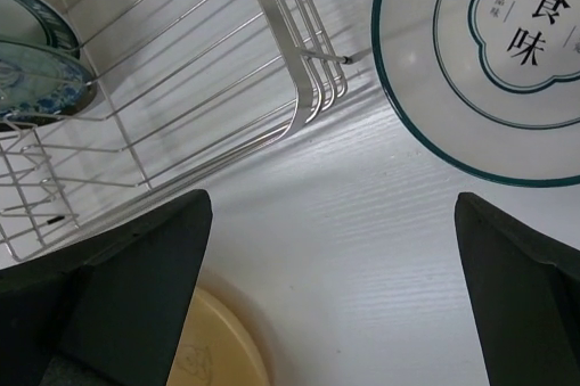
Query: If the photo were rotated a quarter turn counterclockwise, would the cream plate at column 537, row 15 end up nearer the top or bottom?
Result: Top
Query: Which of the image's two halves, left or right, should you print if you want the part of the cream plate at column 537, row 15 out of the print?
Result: Left
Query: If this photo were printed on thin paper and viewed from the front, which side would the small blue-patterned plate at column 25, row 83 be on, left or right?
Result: Left
